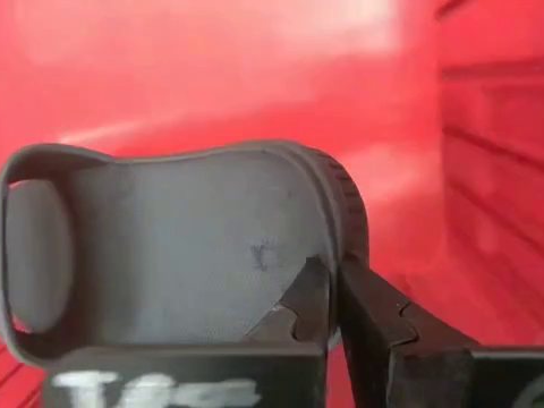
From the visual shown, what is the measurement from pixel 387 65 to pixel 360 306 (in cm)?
18.1

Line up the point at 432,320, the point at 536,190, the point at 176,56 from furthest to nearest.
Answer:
the point at 176,56 → the point at 536,190 → the point at 432,320

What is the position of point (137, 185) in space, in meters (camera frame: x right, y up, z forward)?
(-0.059, 0.008, 0.167)

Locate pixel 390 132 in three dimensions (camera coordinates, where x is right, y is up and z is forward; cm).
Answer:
(7.4, 4.5, 22.5)

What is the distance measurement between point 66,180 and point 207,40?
0.12 meters

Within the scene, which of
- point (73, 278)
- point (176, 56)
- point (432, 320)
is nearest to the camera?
point (432, 320)

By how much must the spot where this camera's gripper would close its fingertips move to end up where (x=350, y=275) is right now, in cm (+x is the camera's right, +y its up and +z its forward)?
(0.1, 0.2, -2.0)

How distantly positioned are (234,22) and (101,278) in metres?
0.16

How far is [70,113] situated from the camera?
252 millimetres

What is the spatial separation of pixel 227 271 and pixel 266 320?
7.4cm

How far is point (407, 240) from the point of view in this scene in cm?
24.5

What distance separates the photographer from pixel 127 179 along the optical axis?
168 mm

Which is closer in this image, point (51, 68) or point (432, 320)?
point (432, 320)

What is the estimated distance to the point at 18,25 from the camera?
242mm

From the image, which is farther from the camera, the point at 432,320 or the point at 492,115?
the point at 492,115

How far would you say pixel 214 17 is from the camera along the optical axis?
0.22 meters

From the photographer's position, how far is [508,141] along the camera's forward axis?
0.491 feet

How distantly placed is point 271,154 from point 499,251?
0.417 ft

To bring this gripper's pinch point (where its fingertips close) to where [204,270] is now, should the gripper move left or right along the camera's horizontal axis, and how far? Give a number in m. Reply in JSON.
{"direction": "left", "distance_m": 0.045}

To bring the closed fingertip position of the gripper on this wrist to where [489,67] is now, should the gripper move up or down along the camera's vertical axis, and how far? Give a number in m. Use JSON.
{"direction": "up", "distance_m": 0.079}

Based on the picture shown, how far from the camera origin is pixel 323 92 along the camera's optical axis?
225 mm

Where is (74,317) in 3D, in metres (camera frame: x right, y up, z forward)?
(-0.089, -0.051, 0.171)

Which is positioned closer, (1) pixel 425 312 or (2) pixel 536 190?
(1) pixel 425 312

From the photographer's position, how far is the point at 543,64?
119 millimetres

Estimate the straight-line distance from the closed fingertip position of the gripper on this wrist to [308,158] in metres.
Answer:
0.04

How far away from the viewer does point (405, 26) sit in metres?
0.21

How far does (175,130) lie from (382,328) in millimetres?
213
